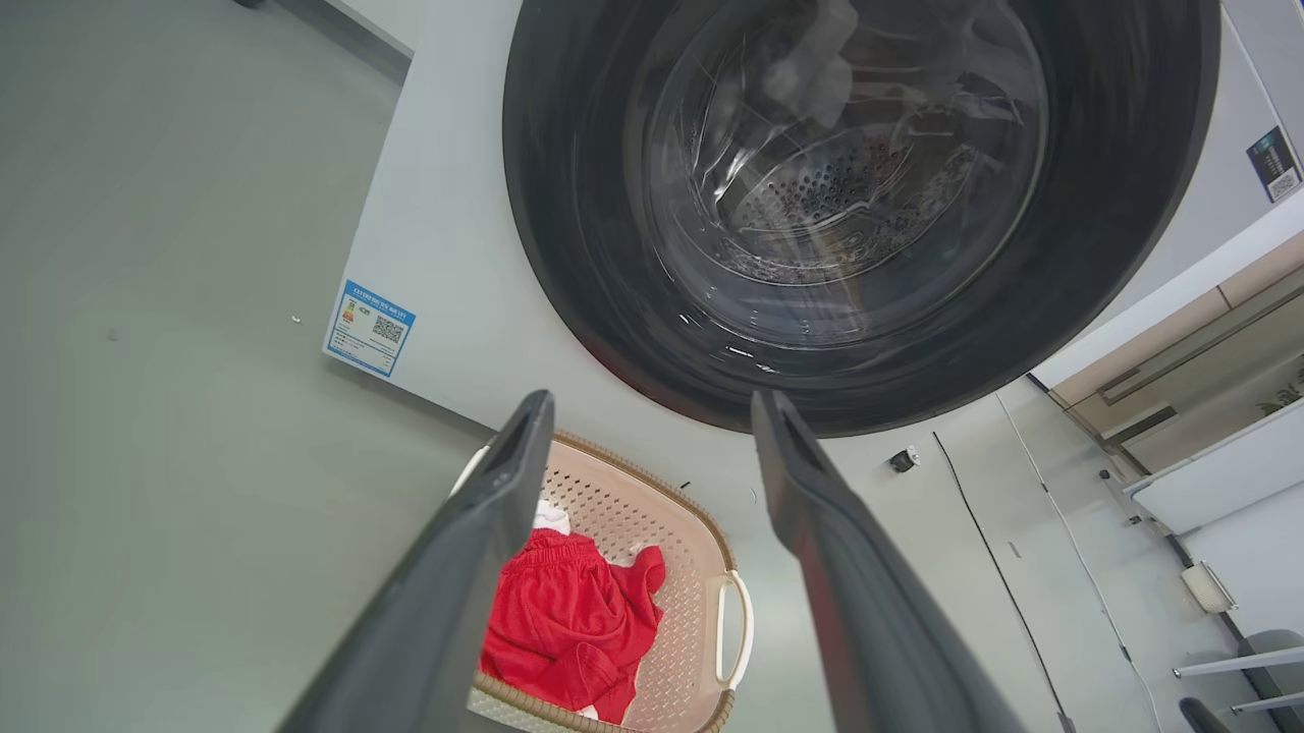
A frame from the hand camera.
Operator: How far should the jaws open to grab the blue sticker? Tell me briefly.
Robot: 7.2 cm wide.
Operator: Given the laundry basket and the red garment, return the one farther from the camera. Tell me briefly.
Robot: The more distant is the laundry basket.
